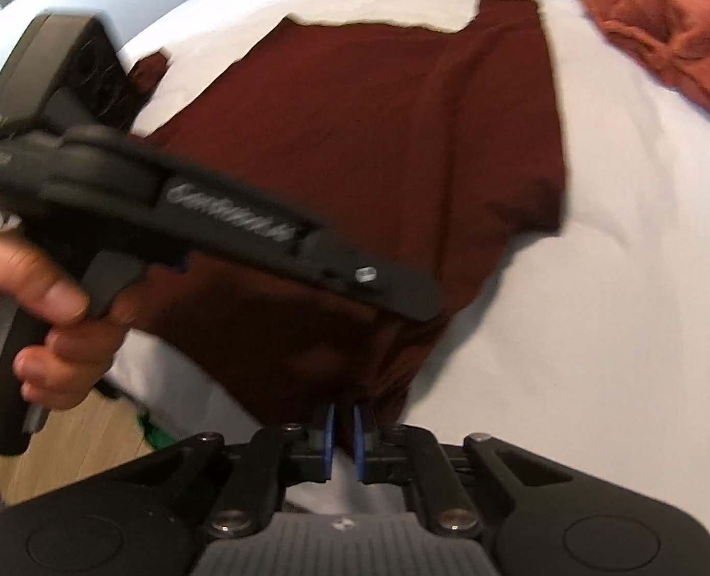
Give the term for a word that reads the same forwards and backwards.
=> A palindrome
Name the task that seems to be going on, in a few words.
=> Handling or folding clothes with grippers
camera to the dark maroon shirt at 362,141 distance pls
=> 273 millimetres from the camera.
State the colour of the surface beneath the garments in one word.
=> White
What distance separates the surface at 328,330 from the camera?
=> It's about 198 millimetres away.
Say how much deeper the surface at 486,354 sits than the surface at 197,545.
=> About 140 millimetres.
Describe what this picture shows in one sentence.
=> A hand holds a black gripper device over a dark maroon garment spread on a white surface, with another black gripper in the foreground and an orange cloth in the top right corner.
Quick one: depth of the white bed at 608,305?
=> That's 183 millimetres.
